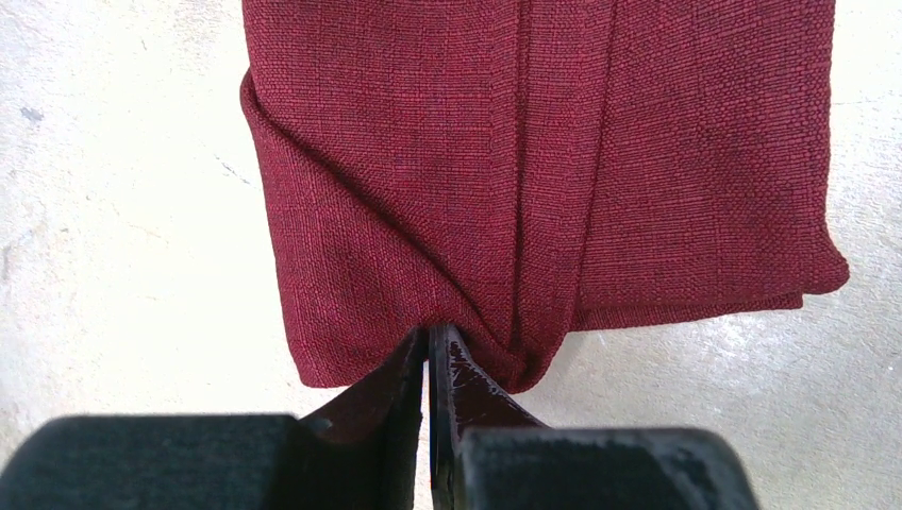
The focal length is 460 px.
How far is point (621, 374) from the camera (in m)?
0.143
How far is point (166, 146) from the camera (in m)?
0.167
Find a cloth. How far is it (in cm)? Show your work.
Position in the image: (546, 159)
Edge pixels: (265, 196), (824, 196)
Span in the image = 824 − 265 = 559 px
Physical span ≈ 15.7 cm
Depth = focal length × physical span ÷ span in the image = 460 × 15.7 ÷ 559 = 12.9 cm
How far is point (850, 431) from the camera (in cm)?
13.1
